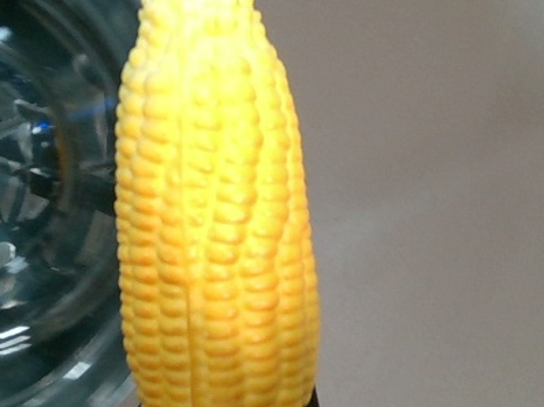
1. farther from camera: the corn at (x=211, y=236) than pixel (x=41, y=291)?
no
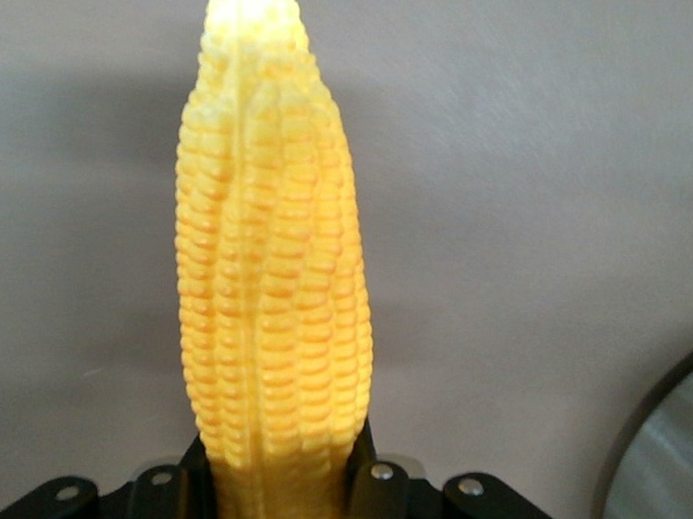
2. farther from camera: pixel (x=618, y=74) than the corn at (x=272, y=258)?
yes
